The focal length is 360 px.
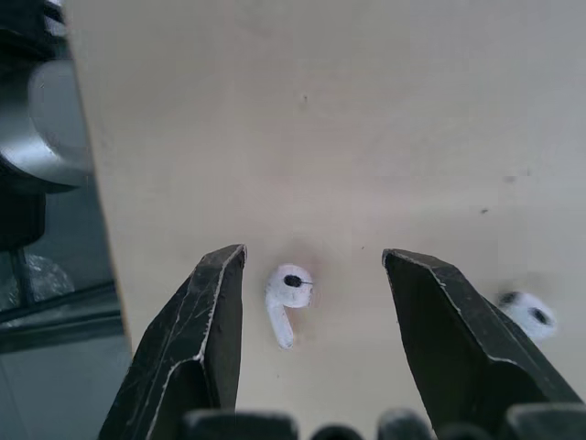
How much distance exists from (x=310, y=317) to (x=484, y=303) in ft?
0.202

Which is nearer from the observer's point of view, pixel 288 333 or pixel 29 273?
pixel 288 333

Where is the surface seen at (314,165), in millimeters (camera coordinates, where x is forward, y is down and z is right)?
(118, -18, 7)

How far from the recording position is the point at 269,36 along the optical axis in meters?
0.115

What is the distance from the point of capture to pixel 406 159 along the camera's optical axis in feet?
0.382

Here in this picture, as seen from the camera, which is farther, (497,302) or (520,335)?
(497,302)

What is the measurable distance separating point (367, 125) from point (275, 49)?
0.039 meters

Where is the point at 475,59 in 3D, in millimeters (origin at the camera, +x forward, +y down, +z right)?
(113, -51, 58)

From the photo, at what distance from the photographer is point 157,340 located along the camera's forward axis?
0.063m

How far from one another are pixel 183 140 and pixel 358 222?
64 mm

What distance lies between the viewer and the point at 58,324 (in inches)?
31.90

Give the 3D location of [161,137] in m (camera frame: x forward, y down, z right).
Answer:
(0.119, -0.028, -0.044)

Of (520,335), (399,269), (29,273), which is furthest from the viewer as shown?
(29,273)

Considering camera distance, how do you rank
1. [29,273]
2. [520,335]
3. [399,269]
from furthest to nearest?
[29,273], [399,269], [520,335]

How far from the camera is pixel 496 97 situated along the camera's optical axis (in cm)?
11.4

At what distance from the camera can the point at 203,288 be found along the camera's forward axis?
73 mm

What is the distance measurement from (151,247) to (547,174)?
0.438 ft

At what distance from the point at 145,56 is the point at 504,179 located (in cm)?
12.4

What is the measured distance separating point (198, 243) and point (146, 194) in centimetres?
2.4

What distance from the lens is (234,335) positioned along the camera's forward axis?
0.258 ft

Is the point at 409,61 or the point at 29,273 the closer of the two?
the point at 409,61

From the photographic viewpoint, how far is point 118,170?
120 millimetres

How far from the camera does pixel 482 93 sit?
114 mm
